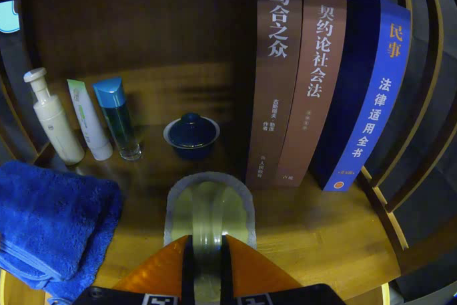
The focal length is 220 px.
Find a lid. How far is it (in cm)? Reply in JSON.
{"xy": [191, 135], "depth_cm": 28.6}
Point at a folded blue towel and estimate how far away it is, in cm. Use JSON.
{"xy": [43, 222], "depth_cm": 16.0}
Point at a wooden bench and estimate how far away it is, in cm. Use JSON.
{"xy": [310, 235], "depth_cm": 21.0}
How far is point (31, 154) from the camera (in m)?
0.295
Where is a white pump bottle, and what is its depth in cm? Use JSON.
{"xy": [53, 116], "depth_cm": 25.4}
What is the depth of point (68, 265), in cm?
13.6
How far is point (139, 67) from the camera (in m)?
0.320
